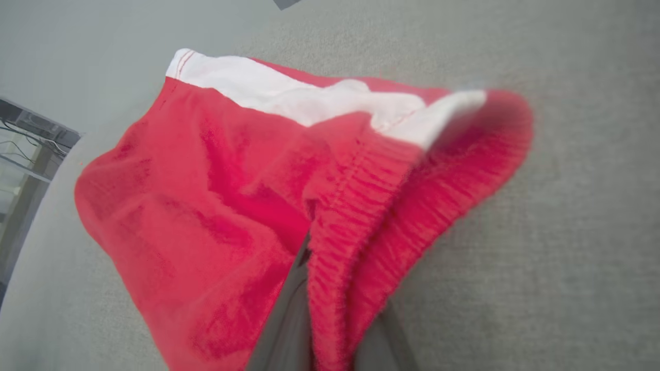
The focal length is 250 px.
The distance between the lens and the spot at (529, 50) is 12 cm.
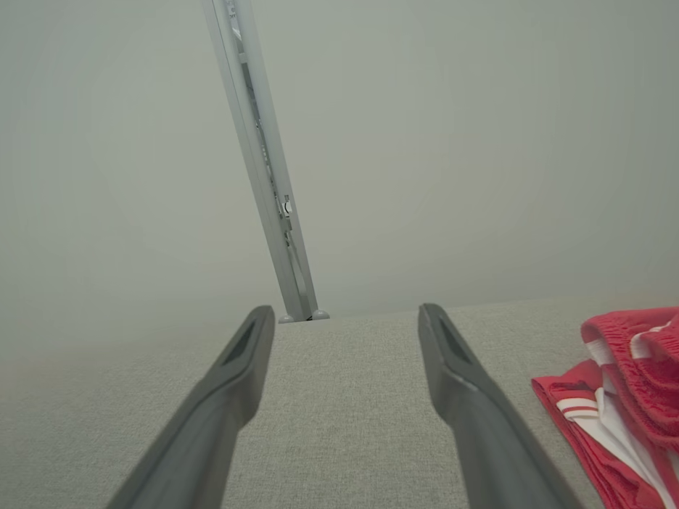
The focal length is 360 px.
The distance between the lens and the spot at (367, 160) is 63 cm.
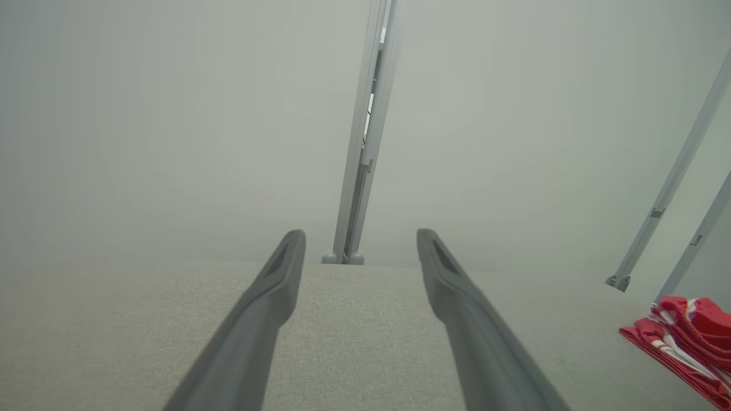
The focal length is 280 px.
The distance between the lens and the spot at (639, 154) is 77 cm.
